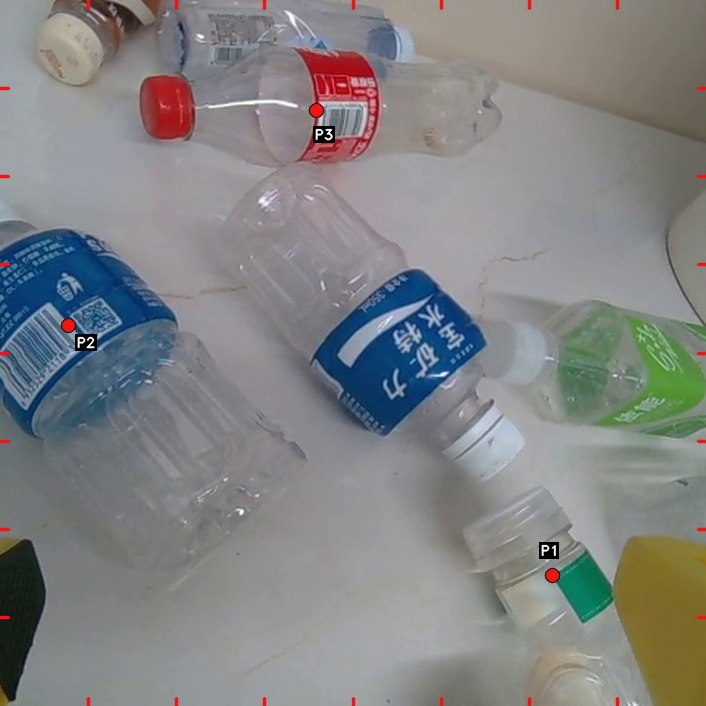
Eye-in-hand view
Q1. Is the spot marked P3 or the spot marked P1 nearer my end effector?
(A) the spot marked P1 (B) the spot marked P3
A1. (A) the spot marked P1

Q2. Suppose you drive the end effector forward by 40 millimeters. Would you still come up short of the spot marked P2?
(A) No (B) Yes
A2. (B) Yes

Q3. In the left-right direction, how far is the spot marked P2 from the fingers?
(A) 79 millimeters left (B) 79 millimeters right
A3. (A) 79 millimeters left

